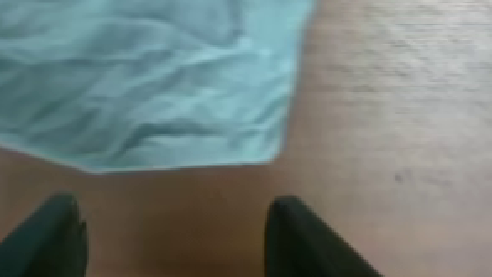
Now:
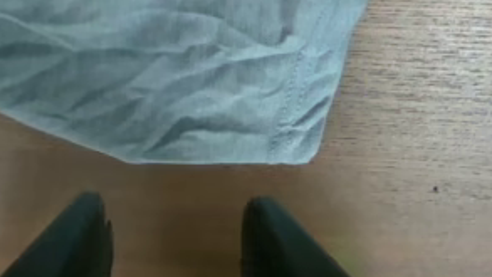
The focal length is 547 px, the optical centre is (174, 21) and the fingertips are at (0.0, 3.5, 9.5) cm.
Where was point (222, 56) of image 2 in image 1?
[176, 60]
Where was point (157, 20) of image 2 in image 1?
[109, 29]
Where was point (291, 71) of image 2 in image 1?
[246, 71]
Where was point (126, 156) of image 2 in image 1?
[89, 166]
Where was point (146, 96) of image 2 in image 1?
[105, 105]
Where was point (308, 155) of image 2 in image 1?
[269, 153]
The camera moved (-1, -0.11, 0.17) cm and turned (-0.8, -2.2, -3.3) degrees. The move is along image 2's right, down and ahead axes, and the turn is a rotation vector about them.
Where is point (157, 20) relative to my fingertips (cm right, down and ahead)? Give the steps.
Same point in image 1: (109, 29)
Lens distortion: small
With the camera's turn undone = (109, 29) rotated by (0.8, 2.2, 3.3) degrees = (130, 18)
Parallax in x = 130 - 157 = -27 px
Pixels from centre = 130 - 174 = -44 px
Depth = (focal length · move right - pixels from centre · move ahead) / parallax = (547 · (-1) - (-44) · 0.17) / (-27) = (-547 - (-7.48)) / (-27) = -539.52 / (-27) = 20.0 cm
Right of the camera = (x - centre x) · depth / focal length = (157 - 174) · 20.0 / 547 = -0.6 cm
Down from the camera = (y - centre y) · depth / focal length = (20 - 21) · 20.0 / 547 = 0.0 cm
Offset = (right, down, depth) - fingertips = (-0.6, 0.0, 20.0) - (0.0, 3.5, 9.5) = (-0.6, -3.5, 10.5) cm
Between the fingers? no
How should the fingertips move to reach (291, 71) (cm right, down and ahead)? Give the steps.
Same point in image 1: (246, 71)
Lens distortion: small
With the camera's turn undone = (246, 71) rotated by (0.8, 2.2, 3.3) degrees = (265, 68)
Parallax in x = 265 - 291 = -26 px
Pixels from centre = 265 - 174 = 91 px
Depth = (focal length · move right - pixels from centre · move ahead) / parallax = (547 · (-1) - 91 · 0.17) / (-26) = (-547 - 15.47) / (-26) = -562.47 / (-26) = 21.6 cm
Right of the camera = (x - centre x) · depth / focal length = (291 - 174) · 21.6 / 547 = 4.6 cm
Down from the camera = (y - centre y) · depth / focal length = (71 - 21) · 21.6 / 547 = 2.0 cm
Offset = (right, down, depth) - fingertips = (4.6, 2.0, 21.6) - (0.0, 3.5, 9.5) = (4.6, -1.5, 12.1) cm
Between the fingers? no
